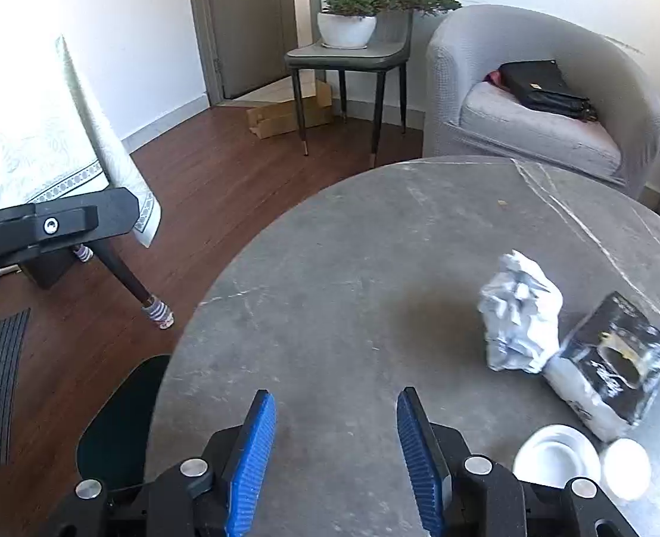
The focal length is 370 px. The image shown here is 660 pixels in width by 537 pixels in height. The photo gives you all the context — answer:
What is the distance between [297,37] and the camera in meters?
2.428

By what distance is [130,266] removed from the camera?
1.039 metres

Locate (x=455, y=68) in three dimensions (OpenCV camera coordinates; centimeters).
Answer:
(32.1, -52.8, 81.1)

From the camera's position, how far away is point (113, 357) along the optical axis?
790 mm

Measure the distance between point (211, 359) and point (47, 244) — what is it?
10.1 cm

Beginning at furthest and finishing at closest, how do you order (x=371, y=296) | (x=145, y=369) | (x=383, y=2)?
(x=383, y=2) > (x=145, y=369) > (x=371, y=296)

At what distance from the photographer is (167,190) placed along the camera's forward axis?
53.99 inches

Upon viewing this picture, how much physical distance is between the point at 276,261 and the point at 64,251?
1198 mm

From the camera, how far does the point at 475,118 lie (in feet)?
2.890

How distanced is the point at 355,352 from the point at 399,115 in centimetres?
166.9

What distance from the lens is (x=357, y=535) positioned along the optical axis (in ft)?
0.366

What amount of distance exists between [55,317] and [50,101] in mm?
788

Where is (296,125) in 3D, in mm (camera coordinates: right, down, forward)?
(-159, -681, 1642)

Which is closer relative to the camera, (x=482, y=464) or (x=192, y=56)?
(x=482, y=464)

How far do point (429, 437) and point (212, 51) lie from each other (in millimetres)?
2446

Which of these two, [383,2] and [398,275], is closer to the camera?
[398,275]

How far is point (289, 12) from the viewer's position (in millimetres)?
2233

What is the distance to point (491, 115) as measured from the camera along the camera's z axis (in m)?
0.860

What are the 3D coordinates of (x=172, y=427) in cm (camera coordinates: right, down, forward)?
(-7.4, 7.3, 14.8)

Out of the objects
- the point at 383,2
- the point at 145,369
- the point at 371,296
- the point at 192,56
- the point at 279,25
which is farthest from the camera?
the point at 279,25

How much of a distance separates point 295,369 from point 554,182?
0.286 metres

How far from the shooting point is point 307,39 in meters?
2.513

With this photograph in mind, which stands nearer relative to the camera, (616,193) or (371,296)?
(371,296)
